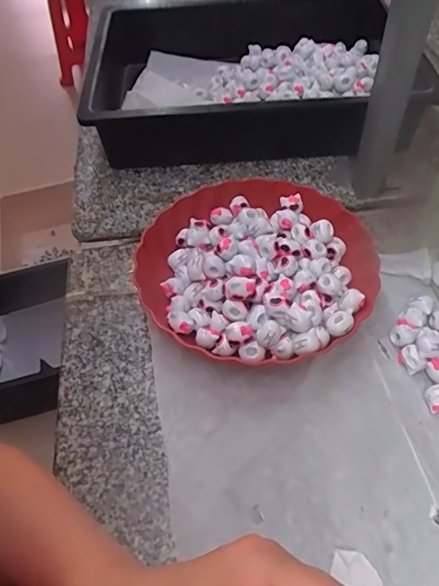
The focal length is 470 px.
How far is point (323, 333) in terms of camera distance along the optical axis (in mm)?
444

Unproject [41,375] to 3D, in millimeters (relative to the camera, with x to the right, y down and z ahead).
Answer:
(-432, 201, 1141)

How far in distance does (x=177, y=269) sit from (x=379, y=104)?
28.4cm

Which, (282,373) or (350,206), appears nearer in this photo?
(282,373)

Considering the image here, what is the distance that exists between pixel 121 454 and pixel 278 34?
704mm

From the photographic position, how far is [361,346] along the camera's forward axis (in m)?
0.47

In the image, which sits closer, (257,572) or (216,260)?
(257,572)

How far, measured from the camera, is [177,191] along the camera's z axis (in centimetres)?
62.6

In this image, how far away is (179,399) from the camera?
44.4cm

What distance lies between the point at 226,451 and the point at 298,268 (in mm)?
203

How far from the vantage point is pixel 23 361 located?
1359 mm

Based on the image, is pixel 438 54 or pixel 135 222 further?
pixel 438 54

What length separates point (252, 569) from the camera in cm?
19.3

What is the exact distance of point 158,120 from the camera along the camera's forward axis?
57.7 cm

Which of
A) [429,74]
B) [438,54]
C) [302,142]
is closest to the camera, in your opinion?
[429,74]

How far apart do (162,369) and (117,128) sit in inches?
12.59

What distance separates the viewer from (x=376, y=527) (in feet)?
1.21

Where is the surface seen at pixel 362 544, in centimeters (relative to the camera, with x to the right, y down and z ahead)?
(11.1, 19.4, 36.3)

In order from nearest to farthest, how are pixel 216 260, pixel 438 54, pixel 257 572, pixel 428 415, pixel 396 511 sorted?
pixel 257 572 → pixel 396 511 → pixel 428 415 → pixel 216 260 → pixel 438 54

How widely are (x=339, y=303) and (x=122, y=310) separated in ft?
0.76

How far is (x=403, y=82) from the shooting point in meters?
0.48

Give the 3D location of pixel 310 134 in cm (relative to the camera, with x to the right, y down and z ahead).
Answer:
(12.0, -20.9, 61.9)

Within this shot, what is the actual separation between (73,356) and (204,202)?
0.23 m
